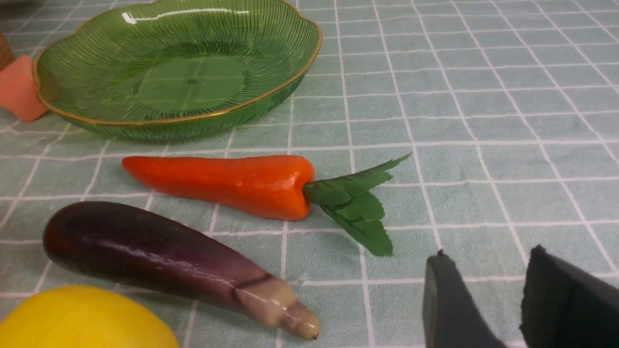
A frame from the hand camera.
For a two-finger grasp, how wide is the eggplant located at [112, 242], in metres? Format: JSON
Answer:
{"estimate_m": 0.04}
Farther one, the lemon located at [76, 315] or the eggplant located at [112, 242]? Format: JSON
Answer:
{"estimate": "eggplant"}
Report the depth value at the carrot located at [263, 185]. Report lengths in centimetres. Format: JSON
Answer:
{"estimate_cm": 28}
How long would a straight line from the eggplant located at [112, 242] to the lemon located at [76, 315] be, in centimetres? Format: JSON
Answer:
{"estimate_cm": 7}
